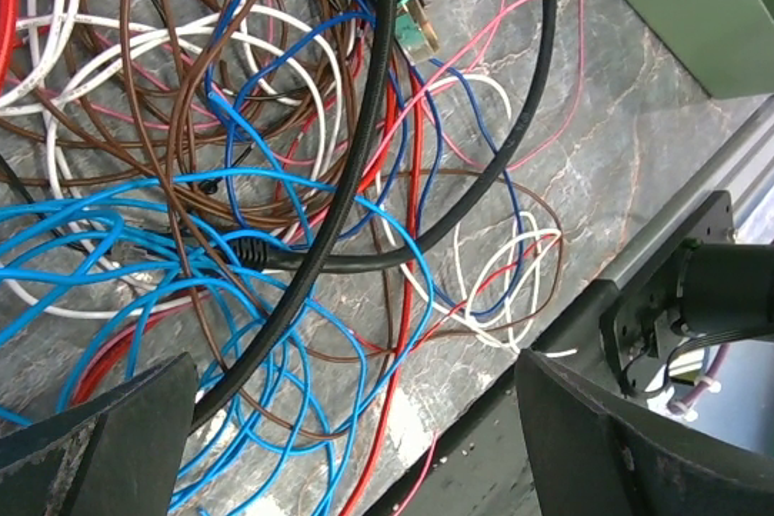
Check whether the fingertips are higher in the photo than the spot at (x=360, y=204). no
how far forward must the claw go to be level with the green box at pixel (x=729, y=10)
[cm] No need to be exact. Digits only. 25
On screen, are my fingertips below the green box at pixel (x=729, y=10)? yes
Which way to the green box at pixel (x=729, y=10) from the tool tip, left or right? right
